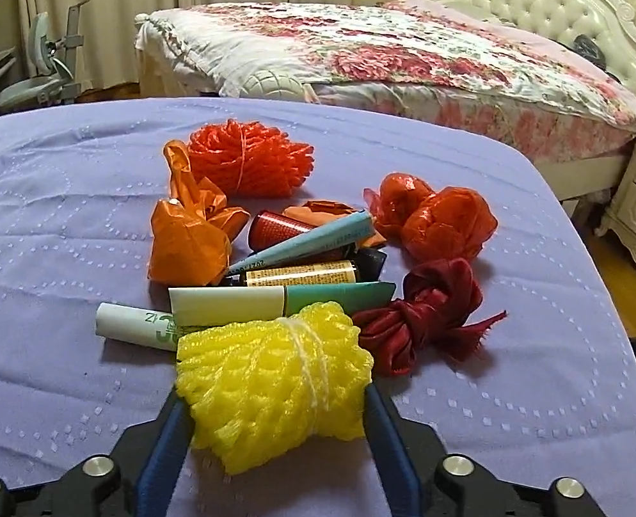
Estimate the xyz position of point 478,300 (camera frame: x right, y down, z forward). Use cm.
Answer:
(7.4, 1.8, 17.1)

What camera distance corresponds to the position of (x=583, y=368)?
0.555 ft

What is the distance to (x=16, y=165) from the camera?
0.953 feet

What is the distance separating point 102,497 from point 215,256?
0.115 m

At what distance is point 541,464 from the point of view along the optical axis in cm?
13.0

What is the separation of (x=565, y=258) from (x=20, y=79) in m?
2.917

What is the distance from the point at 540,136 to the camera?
34.67 inches

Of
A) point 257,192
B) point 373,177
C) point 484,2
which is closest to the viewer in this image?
point 257,192

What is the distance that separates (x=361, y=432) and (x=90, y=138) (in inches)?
14.50

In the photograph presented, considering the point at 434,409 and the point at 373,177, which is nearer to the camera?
the point at 434,409

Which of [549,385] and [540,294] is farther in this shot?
[540,294]

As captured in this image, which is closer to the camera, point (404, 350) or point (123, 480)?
point (123, 480)

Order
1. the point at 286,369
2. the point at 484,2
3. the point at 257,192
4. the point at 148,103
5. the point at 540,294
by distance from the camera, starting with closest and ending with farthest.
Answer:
the point at 286,369
the point at 540,294
the point at 257,192
the point at 148,103
the point at 484,2

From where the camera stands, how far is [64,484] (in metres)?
0.057

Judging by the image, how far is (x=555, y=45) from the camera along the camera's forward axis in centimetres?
139.9

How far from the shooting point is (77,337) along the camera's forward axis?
159 mm

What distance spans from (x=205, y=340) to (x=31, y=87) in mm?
2281

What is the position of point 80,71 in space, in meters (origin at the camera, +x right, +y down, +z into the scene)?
(-1.572, -1.331, 2.120)

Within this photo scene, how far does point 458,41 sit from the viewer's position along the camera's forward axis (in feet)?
3.855

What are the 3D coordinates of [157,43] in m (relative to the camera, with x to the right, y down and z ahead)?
(-0.518, -0.742, 1.115)

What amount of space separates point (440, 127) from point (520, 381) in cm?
31.6

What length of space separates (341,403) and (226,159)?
0.171 metres

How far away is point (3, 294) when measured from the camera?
0.173 metres
